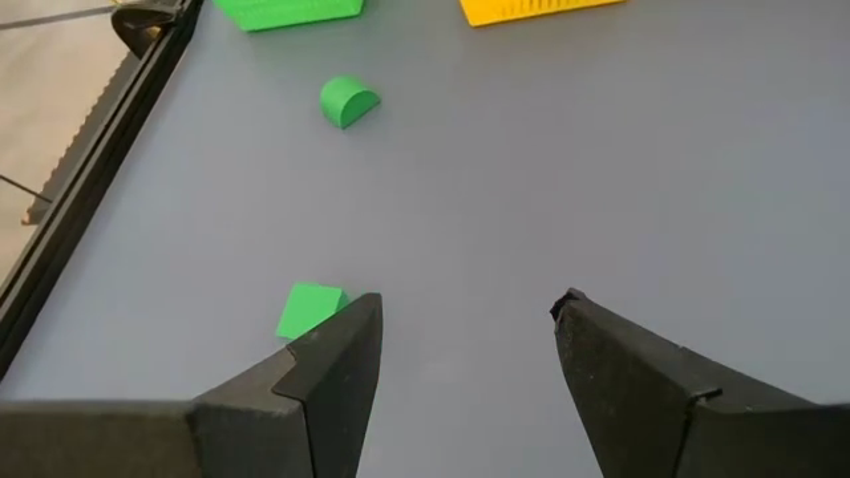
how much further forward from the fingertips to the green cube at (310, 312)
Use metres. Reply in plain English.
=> The approach-axis offset between the TCP and the green cube at (310, 312) is 0.097 metres.
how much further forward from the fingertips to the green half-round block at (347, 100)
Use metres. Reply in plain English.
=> The approach-axis offset between the TCP and the green half-round block at (347, 100) is 0.231 metres.
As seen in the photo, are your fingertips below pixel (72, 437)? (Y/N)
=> N.
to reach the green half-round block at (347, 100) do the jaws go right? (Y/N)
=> N.
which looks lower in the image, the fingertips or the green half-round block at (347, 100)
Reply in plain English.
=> The fingertips are lower in the image.
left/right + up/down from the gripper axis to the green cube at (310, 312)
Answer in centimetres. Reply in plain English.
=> The sideways and vertical offset from the gripper's axis to the green cube at (310, 312) is 7.1 centimetres to the left and 5.3 centimetres down.
